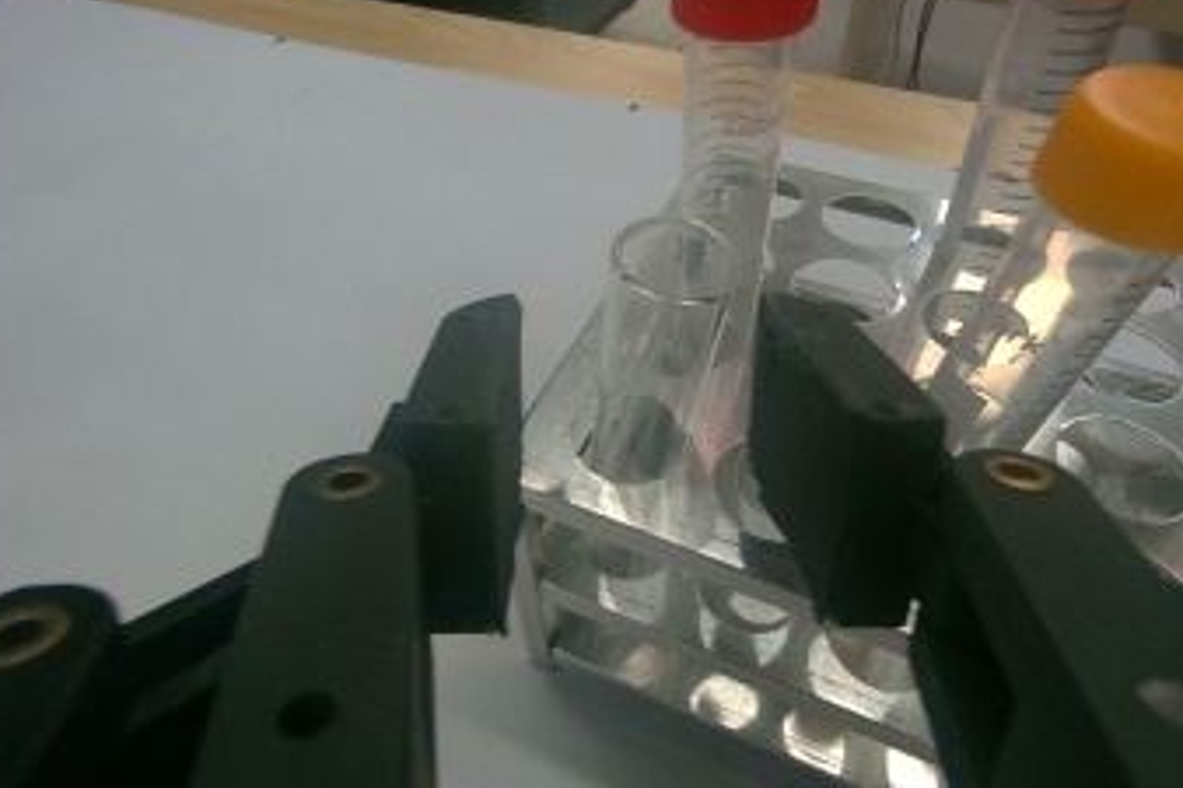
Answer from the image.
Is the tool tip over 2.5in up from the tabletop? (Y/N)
Y
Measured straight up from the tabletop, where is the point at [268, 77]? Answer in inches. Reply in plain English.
Its height is 0.0in.
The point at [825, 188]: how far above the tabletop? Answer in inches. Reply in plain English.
Its height is 2.9in.
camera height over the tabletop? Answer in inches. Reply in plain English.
It's 6.7in up.
